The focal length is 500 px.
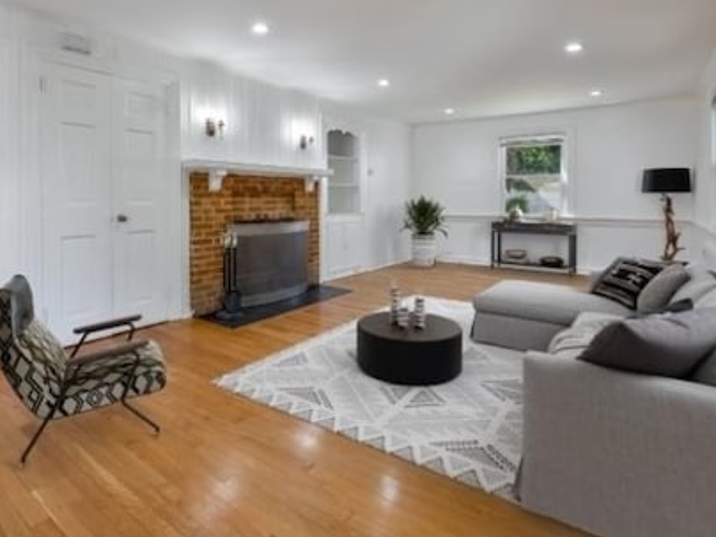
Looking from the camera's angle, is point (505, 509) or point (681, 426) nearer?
point (681, 426)

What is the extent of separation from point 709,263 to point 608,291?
1.84 m

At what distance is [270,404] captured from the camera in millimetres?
2883

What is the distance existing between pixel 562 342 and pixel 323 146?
487 centimetres

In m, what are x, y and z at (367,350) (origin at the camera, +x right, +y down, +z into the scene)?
(0.06, 0.54, 3.29)

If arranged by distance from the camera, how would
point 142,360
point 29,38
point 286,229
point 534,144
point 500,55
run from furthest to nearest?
point 534,144 → point 286,229 → point 500,55 → point 29,38 → point 142,360

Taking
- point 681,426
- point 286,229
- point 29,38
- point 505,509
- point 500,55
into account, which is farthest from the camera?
point 286,229

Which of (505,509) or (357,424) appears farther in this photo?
(357,424)

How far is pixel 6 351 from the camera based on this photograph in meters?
2.17

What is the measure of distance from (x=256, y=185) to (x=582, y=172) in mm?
4982

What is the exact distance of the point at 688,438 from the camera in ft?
5.32

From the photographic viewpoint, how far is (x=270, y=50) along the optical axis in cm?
451

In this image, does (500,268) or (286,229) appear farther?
(500,268)

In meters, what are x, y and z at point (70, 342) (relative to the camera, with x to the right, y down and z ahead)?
(-2.37, 0.61, 3.98)

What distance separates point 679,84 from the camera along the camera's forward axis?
6110 millimetres

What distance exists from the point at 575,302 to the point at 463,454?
1881 mm

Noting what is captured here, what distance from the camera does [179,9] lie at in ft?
11.6

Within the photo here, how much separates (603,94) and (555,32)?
2.94m

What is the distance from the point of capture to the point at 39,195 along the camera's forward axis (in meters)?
3.66

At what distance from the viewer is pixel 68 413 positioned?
2270mm

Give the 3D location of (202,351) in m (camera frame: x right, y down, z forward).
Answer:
(-1.23, 0.66, 3.87)

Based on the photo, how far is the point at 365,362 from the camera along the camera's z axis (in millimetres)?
3321

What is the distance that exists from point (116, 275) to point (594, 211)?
6640 millimetres
